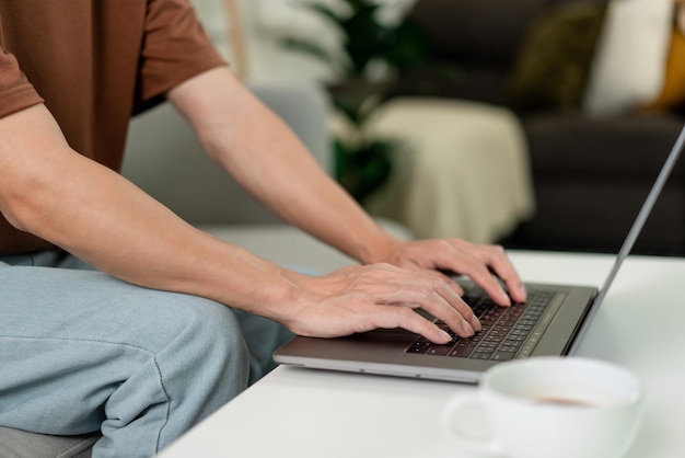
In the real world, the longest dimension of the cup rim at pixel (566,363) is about 11 cm.
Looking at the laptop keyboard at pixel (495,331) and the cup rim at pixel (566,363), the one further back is the laptop keyboard.
